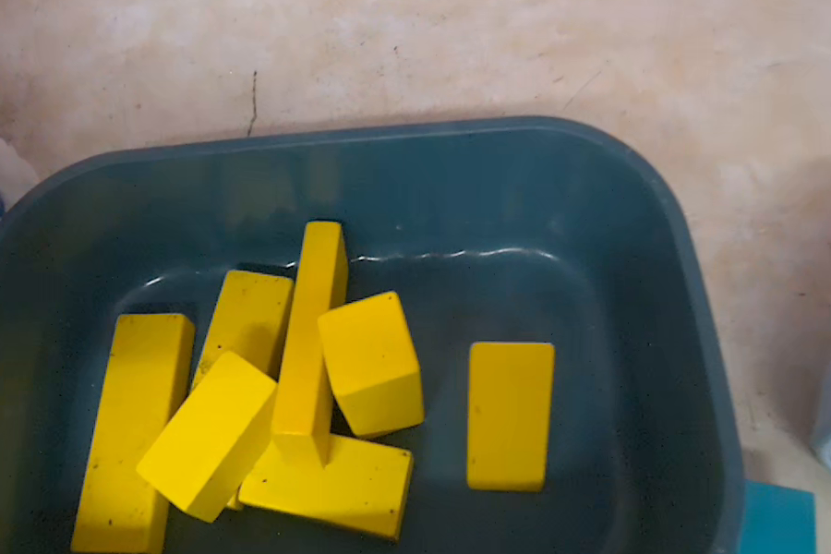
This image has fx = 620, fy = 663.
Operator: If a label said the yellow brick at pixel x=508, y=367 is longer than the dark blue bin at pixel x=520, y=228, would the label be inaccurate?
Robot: yes
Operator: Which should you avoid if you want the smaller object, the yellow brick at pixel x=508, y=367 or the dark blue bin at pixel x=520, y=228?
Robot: the dark blue bin
